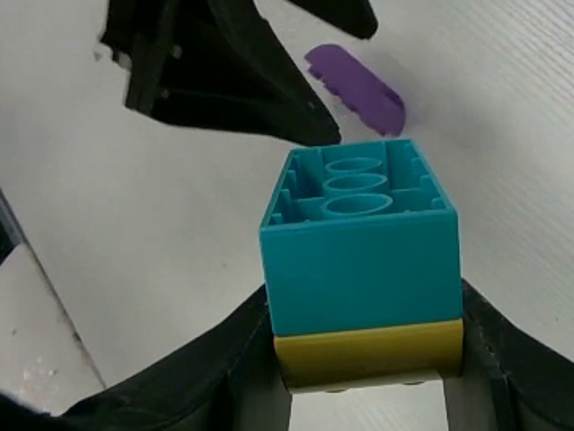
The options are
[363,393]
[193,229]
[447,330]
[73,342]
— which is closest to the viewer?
[447,330]

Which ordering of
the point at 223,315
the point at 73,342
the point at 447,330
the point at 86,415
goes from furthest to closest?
the point at 73,342 → the point at 223,315 → the point at 447,330 → the point at 86,415

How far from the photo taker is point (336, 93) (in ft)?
1.13

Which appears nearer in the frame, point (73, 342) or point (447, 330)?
point (447, 330)

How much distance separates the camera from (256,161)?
39.9 centimetres

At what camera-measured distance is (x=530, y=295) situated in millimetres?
294

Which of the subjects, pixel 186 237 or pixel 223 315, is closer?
pixel 223 315

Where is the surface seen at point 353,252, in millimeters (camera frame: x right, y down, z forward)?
(11, 6, 98)

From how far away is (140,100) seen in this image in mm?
240

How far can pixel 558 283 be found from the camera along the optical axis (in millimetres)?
288

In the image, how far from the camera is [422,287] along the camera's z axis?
0.325 feet

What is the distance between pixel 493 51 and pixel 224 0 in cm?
18.7

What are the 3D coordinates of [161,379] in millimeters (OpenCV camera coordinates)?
(-17, 22, 89)

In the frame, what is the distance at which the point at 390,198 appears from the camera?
0.362 ft

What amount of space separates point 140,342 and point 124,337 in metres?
0.01

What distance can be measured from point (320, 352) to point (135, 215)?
1.185ft

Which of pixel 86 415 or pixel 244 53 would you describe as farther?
pixel 244 53

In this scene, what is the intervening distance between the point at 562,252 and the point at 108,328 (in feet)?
0.99

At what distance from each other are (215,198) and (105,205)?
0.325ft

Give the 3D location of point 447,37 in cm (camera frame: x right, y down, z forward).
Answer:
(9.0, -10.0, 34.1)

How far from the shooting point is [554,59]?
1.004ft

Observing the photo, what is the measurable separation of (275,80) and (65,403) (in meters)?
0.32

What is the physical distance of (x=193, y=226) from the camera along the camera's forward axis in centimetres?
41.9
